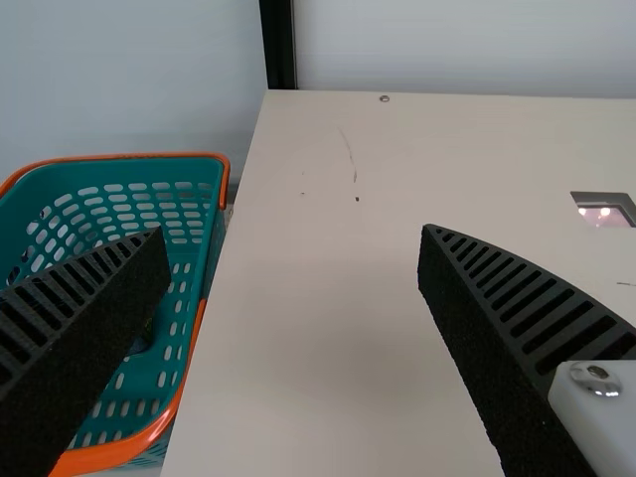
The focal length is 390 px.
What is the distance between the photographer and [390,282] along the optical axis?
33.9cm

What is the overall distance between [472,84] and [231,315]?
51.0cm

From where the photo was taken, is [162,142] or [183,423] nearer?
[183,423]

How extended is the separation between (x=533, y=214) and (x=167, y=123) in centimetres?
57.7

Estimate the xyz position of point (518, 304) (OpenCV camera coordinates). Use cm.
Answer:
(4.5, 1.6, 8.6)

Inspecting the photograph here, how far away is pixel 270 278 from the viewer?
343 mm

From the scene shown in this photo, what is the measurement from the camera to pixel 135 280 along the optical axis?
108 mm

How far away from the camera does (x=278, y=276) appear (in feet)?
1.130

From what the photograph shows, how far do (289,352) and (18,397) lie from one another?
0.787 feet

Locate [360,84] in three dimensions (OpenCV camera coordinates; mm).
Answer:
(65, -229, 600)

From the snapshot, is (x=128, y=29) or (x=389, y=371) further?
(x=128, y=29)

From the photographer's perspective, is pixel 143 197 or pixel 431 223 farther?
pixel 143 197

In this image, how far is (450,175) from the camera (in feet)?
1.422

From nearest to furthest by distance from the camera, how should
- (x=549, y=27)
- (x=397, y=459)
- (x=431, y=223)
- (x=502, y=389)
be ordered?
(x=502, y=389), (x=397, y=459), (x=431, y=223), (x=549, y=27)

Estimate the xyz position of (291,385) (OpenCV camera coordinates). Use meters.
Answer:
(-0.019, 0.111, 0.282)

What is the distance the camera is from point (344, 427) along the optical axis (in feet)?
0.861

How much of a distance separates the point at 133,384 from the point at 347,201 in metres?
0.372

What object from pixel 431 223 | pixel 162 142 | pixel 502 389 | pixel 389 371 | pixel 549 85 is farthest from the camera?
pixel 162 142

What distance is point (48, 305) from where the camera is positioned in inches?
3.34

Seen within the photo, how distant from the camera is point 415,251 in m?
0.362

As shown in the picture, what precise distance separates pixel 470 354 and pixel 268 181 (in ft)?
1.170

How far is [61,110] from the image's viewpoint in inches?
25.63

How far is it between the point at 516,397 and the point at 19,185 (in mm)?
570
